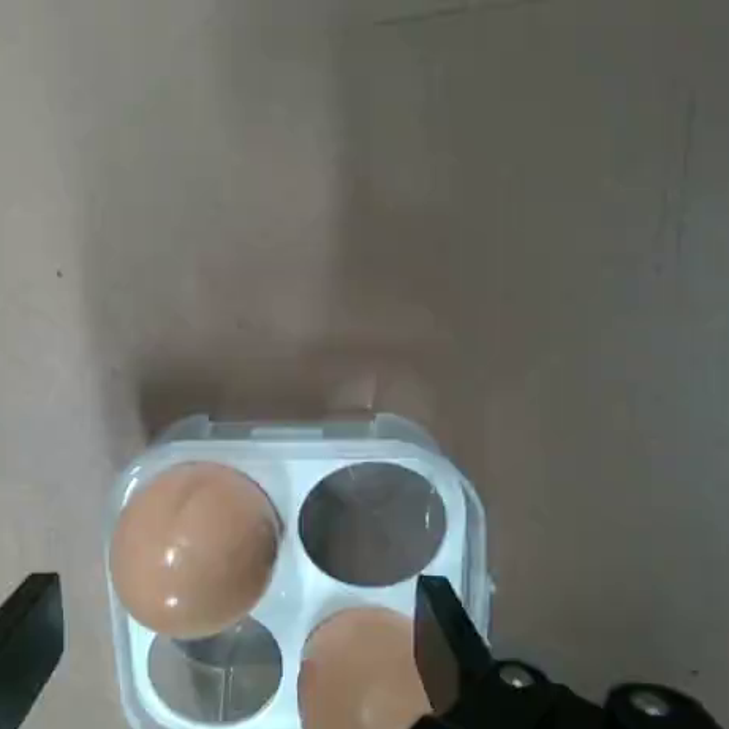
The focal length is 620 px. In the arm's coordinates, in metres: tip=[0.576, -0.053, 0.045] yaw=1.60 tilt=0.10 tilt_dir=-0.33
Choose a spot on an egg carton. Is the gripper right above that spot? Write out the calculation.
Egg carton: pixel (214, 696)
Where the gripper would land: (242, 587)
Error right in the image ≈ -0.011 m
Error up in the image ≈ -0.050 m
Image right, in the arm's axes = (cos(yaw), sin(yaw)) = (cos(1.60), sin(1.60)) = (-0.029, 1.000)
Image up, in the arm's axes = (-sin(yaw), cos(yaw)) = (-1.000, -0.029)
Move = error right × image right + error up × image up = -0.011 × (-0.029, 1.000) + (-0.050) × (-1.000, -0.029) = (0.050, -0.010) m
New position = tip + move = (0.576, -0.053) + (0.050, -0.010) = (0.626, -0.063) m
Distance to move = √(0.050² + (-0.010)²) = 0.051 m
Lined up (within 0.02 m)? 0.051 ≥ 0.02, so no
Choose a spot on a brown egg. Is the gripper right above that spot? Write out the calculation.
Brown egg: pixel (196, 536)
Where the gripper would land: (242, 587)
Error right in the image ≈ -0.010 m
Error up in the image ≈ 0.016 m
Image right, in the arm's axes = (cos(yaw), sin(yaw)) = (cos(1.60), sin(1.60)) = (-0.029, 1.000)
Image up, in the arm's axes = (-sin(yaw), cos(yaw)) = (-1.000, -0.029)
Move = error right × image right + error up × image up = -0.010 × (-0.029, 1.000) + 0.016 × (-1.000, -0.029) = (-0.016, -0.010) m
New position = tip + move = (0.576, -0.053) + (-0.016, -0.010) = (0.560, -0.063) m
Distance to move = √((-0.016)² + (-0.010)²) = 0.019 m
Lined up (within 0.02 m)? 0.019 < 0.02, so yes
